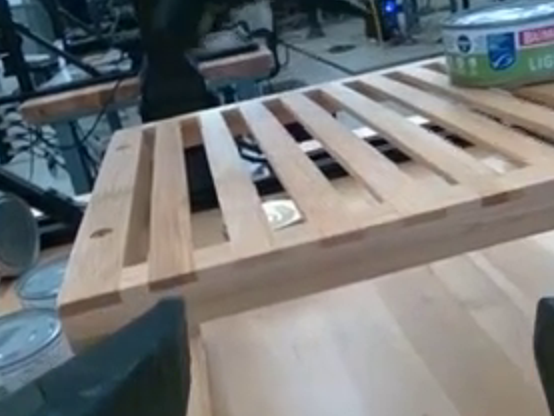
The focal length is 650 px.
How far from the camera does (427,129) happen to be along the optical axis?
31.8cm

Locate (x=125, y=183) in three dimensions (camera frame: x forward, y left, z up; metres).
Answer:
(0.310, 0.071, 0.012)

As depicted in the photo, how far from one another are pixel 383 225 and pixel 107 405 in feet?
0.468

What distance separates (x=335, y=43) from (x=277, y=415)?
437.1 centimetres

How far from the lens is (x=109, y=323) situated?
8.04 inches

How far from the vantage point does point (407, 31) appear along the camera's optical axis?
181.06 inches

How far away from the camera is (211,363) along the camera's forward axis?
0.443 meters

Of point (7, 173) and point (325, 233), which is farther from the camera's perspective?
point (7, 173)

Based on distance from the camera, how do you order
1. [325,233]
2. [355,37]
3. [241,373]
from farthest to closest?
[355,37] > [241,373] > [325,233]

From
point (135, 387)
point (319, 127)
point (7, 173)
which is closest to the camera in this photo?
point (135, 387)

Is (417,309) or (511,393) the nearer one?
(511,393)

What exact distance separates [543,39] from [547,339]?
0.265m

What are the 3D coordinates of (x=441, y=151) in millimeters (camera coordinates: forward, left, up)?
(259, -66, 23)

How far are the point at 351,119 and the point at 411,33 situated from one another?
14.651 feet

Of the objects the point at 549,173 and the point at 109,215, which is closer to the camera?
the point at 549,173

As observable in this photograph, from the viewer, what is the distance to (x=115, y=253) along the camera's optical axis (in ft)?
0.753

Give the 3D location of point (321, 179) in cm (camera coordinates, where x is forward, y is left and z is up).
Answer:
(25.7, -1.8, 1.1)

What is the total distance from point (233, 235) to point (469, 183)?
8.3cm

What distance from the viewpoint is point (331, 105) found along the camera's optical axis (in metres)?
0.395

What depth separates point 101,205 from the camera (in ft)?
0.937

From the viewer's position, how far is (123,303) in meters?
0.203

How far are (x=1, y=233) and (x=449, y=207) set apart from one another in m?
0.626

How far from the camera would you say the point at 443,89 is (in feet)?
1.186
